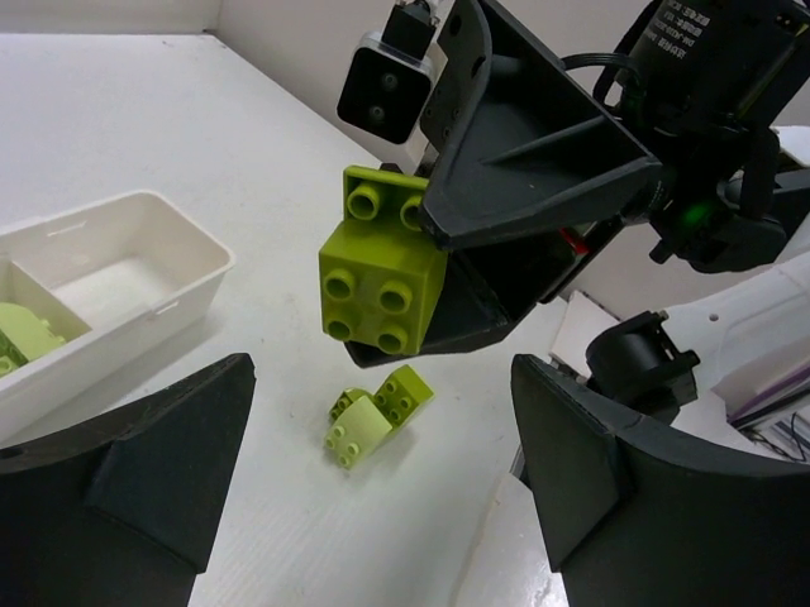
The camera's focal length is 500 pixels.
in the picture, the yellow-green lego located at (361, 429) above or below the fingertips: below
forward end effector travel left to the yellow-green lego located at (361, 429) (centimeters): 7.5
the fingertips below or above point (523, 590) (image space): above
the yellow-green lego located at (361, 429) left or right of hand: left
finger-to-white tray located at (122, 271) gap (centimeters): 32.8
